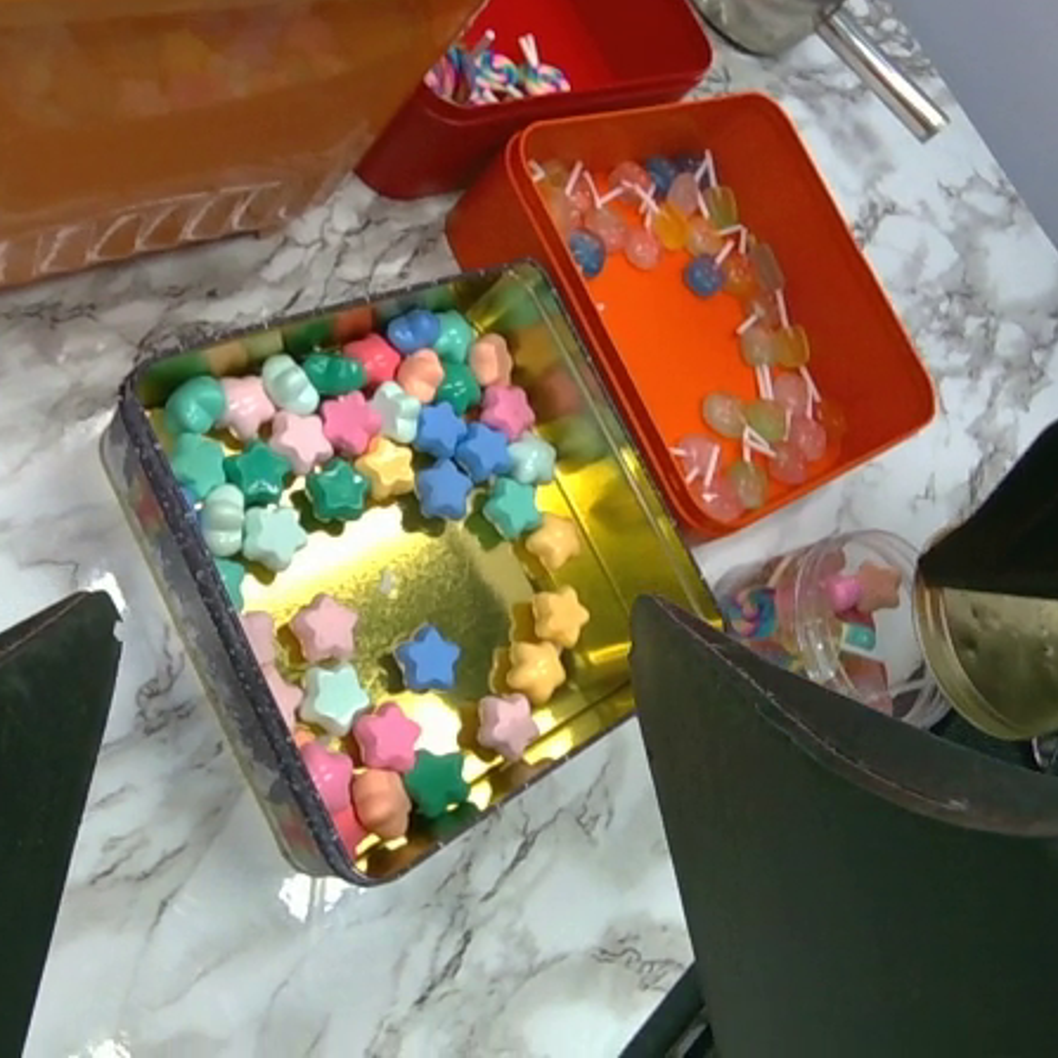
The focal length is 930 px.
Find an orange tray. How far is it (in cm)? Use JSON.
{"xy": [661, 342], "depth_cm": 44.9}
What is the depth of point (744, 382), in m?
0.47
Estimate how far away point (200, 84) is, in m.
0.23
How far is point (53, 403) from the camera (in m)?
0.31
